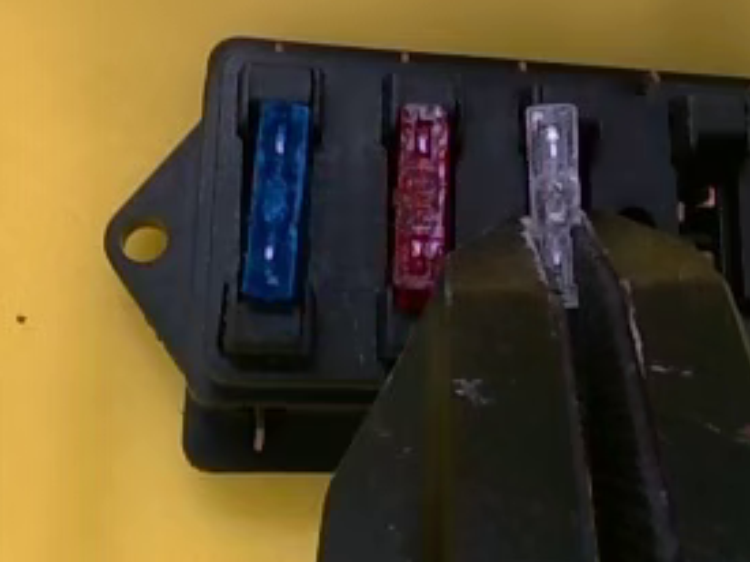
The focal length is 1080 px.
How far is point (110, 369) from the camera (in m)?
0.122
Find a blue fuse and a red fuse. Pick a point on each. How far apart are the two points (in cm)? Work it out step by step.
Blue fuse: pixel (282, 132), depth ≈ 11.1 cm
Red fuse: pixel (421, 175), depth ≈ 11.4 cm
Gap across the image ≈ 1.5 cm
Depth gap = 11.4 - 11.1 = 0.3 cm
Straight-line distance = sqrt(gap across the image^2 + depth gap^2) = sqrt(1.5^2 + 0.3^2) = 1.5 cm
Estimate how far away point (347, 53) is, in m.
0.117
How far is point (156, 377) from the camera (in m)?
0.124
